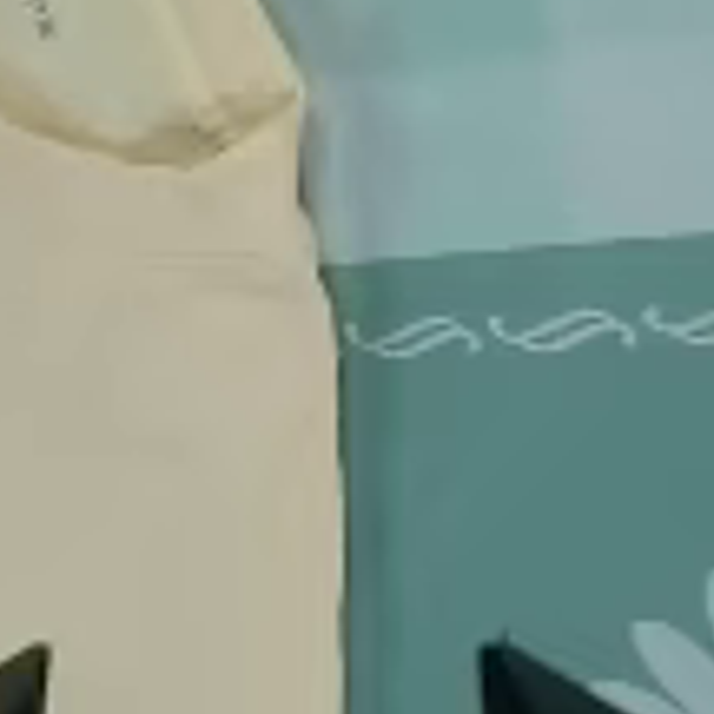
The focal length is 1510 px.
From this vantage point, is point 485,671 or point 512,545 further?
point 512,545

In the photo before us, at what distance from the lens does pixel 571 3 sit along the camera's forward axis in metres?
0.318

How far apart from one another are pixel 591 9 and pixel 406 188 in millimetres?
57

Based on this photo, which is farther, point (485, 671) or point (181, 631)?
point (181, 631)

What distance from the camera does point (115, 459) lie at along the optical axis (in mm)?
393

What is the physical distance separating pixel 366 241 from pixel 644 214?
0.064 m

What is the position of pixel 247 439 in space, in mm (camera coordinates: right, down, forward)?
(-27, 21, 377)

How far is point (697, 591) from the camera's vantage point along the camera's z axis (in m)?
0.345

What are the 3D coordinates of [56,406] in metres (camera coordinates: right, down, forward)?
(-0.079, 0.013, 0.396)

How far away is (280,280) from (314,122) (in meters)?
0.039

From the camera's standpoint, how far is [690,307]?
32.9 cm

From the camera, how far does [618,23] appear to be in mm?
316

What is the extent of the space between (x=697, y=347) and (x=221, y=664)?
15.1 centimetres

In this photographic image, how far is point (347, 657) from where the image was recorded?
1.267 feet

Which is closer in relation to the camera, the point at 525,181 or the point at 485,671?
the point at 485,671

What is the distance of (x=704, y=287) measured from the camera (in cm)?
32.7

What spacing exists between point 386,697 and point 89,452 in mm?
100

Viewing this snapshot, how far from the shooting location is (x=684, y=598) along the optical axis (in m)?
0.347

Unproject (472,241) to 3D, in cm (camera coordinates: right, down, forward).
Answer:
(2.6, -2.6, 34.2)

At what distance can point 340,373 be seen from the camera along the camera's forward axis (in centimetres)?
36.4
